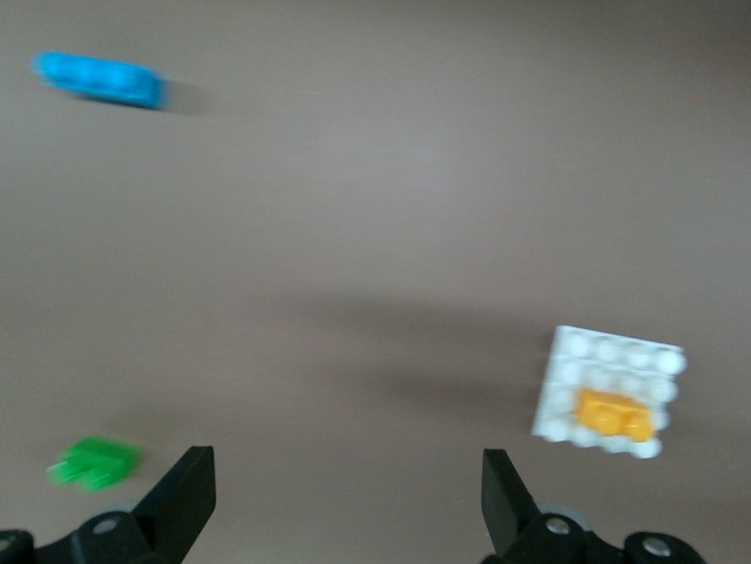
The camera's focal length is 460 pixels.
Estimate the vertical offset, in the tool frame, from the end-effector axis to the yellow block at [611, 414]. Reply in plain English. The up/down move of the end effector in its own frame that lines it up with the yellow block at [611, 414] is 3.4 inches down.
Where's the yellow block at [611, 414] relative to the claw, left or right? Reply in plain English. The side of the gripper that the yellow block at [611, 414] is on is the right.
